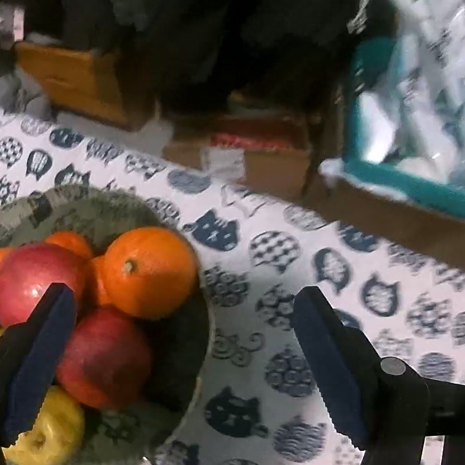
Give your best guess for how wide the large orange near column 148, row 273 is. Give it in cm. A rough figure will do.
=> 6 cm, roughly.
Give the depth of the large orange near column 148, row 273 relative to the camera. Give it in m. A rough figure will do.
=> Around 0.22 m.
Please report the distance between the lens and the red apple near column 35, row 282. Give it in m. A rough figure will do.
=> Its depth is about 0.20 m.
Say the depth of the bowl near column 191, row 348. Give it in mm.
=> Looks like 240 mm.
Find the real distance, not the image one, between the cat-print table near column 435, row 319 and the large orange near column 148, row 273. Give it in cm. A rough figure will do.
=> Just about 24 cm.
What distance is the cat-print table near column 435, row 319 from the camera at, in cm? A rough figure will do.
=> Its depth is about 24 cm.
